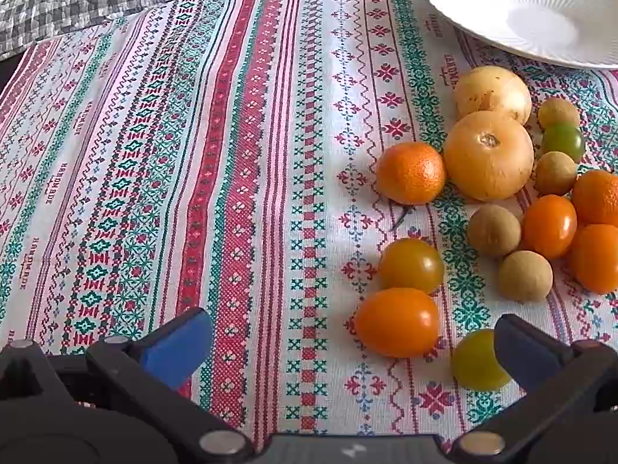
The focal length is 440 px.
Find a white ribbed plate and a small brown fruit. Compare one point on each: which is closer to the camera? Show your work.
White ribbed plate: pixel (538, 2), depth ≈ 34.8 cm
Small brown fruit: pixel (492, 234), depth ≈ 21.2 cm
Depths: 21.2 < 34.8
Answer: small brown fruit
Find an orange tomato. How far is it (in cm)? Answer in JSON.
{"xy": [548, 226], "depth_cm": 20.7}
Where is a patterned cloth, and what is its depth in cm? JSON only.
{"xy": [181, 154], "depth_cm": 28.8}
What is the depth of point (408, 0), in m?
0.371
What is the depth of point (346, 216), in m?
0.243
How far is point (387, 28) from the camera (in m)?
0.347
